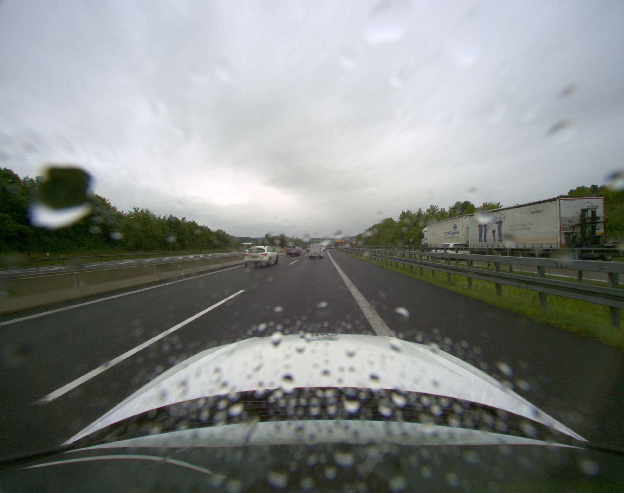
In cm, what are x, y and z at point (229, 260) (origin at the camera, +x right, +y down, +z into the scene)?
(-732, 129, 1961)

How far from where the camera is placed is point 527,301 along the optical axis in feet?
20.3

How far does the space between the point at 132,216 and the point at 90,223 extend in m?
17.7

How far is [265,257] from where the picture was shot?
56.6ft

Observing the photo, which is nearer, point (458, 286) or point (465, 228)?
point (458, 286)

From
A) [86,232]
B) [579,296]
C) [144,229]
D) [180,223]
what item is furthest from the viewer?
[180,223]

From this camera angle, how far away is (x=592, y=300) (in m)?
4.08

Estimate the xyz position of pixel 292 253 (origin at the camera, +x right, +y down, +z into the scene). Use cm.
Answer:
(-369, 128, 3663)

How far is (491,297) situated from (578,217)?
1234 centimetres

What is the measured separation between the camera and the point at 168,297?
7.38 m

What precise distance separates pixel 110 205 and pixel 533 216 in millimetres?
67465

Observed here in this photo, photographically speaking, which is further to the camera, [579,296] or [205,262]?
[205,262]

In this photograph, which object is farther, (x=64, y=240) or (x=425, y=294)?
(x=64, y=240)

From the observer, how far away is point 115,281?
28.8ft

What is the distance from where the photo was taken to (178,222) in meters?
71.5

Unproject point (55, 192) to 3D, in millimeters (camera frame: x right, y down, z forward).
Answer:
(-39696, -7880, 35577)

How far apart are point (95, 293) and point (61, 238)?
134ft

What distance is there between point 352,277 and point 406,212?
73977mm

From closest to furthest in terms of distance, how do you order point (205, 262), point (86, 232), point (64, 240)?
point (205, 262), point (64, 240), point (86, 232)

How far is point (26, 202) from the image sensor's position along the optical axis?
3010 centimetres

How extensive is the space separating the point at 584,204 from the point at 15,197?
5569cm

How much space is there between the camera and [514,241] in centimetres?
1683

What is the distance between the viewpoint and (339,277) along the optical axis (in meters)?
11.2
